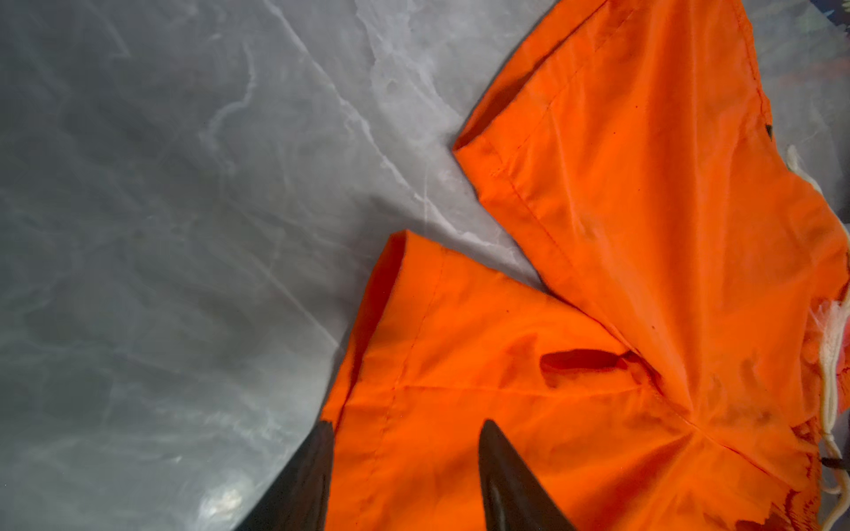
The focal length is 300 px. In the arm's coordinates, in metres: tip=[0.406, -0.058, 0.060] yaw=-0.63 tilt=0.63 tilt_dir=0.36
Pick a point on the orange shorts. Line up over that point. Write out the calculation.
Orange shorts: at (644, 380)
Going straight down, the gripper lands at: (371, 398)
Gap right in the image ≈ 0.185 m
Gap up in the image ≈ -0.012 m (measured parallel to the ground, though from here the point appears above the landing spot)
Image right, in the arm's axes = (cos(yaw), sin(yaw)) = (cos(-0.63), sin(-0.63)) = (0.808, -0.589)
Image up, in the arm's axes = (-sin(yaw), cos(yaw)) = (0.589, 0.808)
Move = gap right * image right + gap up * image up = 0.185 * (0.808, -0.589) + (-0.012) * (0.589, 0.808) = (0.142, -0.119) m
New position = tip + move = (0.406, -0.058) + (0.142, -0.119) = (0.548, -0.177) m
Length of the move = sqrt(0.142^2 + (-0.119)^2) = 0.185 m
Lined up before the move (within 0.02 m)? 0.185 >= 0.02, so no
